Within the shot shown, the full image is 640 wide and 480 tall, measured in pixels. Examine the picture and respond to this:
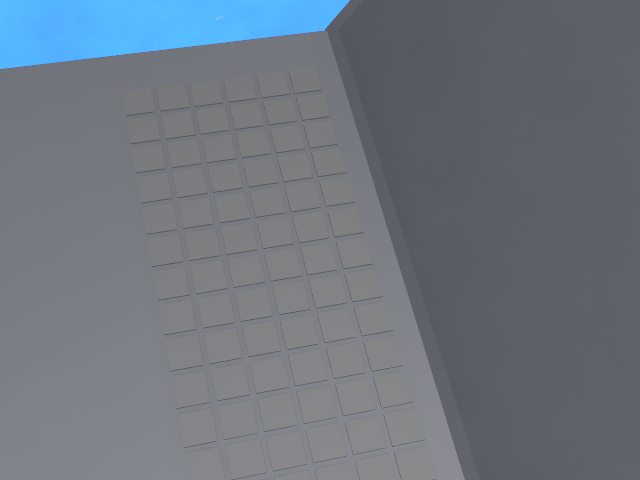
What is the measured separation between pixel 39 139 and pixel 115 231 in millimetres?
71

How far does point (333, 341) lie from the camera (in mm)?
472

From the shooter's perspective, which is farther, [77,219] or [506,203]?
[77,219]

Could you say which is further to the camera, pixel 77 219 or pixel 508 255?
pixel 77 219

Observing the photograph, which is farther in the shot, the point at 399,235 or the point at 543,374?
the point at 399,235

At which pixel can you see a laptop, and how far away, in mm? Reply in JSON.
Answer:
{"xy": [329, 252], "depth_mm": 496}

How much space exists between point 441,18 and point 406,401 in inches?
7.61

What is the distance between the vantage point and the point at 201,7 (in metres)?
0.586

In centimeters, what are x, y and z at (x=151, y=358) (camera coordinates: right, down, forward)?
(-8.1, 5.7, 45.9)

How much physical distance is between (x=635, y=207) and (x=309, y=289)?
0.557 feet

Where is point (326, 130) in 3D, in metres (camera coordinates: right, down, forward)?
(0.004, -0.061, 0.533)

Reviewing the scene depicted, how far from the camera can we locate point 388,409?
1.502 ft

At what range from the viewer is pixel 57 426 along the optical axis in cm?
43.9

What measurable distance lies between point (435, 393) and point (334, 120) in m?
0.166

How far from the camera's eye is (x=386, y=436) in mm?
451

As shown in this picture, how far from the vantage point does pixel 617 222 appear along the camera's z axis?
391 mm

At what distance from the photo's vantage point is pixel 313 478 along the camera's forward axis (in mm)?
438

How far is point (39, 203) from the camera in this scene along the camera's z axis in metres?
0.495
